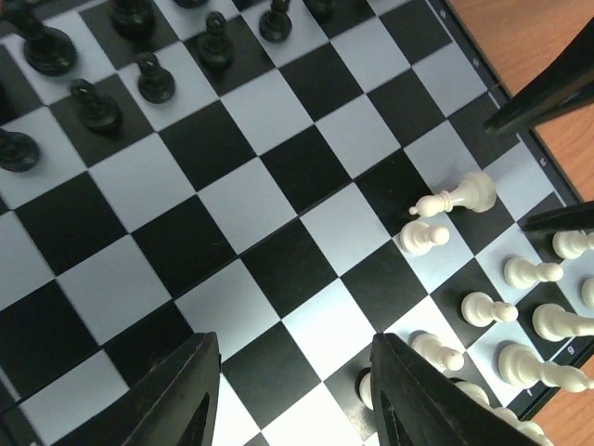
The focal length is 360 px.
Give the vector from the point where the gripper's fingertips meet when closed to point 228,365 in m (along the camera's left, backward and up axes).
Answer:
(0.027, -0.052, -0.023)

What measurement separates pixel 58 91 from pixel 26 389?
11.8 cm

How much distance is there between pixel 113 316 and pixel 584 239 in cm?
22.4

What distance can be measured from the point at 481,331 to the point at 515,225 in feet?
0.19

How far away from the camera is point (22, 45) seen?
0.14m

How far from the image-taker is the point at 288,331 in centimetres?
15.4

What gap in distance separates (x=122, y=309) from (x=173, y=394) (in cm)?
8.9

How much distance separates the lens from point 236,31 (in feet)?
0.55

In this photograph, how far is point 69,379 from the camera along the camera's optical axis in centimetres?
13.6

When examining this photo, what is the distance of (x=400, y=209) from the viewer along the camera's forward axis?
0.17 metres

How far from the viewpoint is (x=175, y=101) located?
158 mm

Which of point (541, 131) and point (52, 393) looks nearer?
point (52, 393)

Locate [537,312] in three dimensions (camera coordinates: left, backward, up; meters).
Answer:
(-0.120, -0.177, -0.043)

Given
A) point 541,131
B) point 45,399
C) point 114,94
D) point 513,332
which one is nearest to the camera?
point 45,399

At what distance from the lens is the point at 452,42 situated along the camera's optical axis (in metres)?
0.19

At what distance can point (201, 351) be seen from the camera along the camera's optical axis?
84 millimetres

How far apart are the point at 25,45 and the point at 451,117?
0.629 ft

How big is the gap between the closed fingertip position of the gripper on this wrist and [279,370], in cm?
6.2

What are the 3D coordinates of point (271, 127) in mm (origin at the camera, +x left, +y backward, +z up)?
(10, -166, 44)

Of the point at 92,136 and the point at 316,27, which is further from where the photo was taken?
the point at 316,27

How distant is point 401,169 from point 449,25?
90mm

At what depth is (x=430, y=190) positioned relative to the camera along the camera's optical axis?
0.582 ft

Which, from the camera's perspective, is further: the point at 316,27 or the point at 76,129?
the point at 316,27

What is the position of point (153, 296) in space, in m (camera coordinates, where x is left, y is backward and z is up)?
(0.056, -0.146, -0.029)

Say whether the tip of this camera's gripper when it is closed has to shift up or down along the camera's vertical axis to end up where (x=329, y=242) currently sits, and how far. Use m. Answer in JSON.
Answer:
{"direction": "up", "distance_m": 0.026}

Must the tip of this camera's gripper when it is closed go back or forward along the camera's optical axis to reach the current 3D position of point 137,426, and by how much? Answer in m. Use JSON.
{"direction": "back", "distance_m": 0.041}

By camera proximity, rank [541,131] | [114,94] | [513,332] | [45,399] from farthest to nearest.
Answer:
[541,131]
[513,332]
[114,94]
[45,399]
